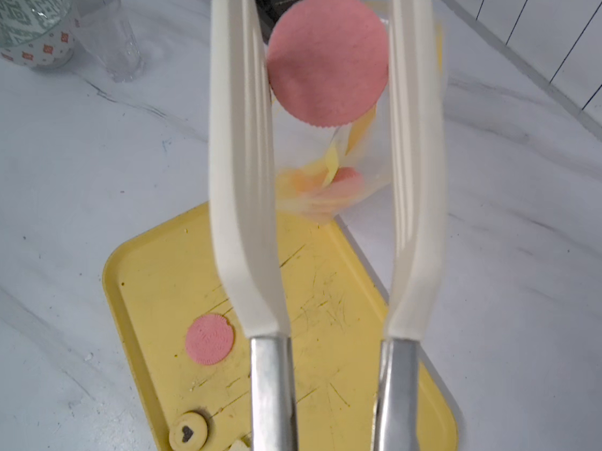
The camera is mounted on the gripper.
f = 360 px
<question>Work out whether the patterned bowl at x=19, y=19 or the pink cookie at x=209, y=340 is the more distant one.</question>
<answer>patterned bowl</answer>
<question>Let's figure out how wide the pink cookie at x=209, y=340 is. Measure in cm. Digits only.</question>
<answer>4.4</answer>
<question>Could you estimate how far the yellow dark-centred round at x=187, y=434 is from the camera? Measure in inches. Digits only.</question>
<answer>11.5</answer>
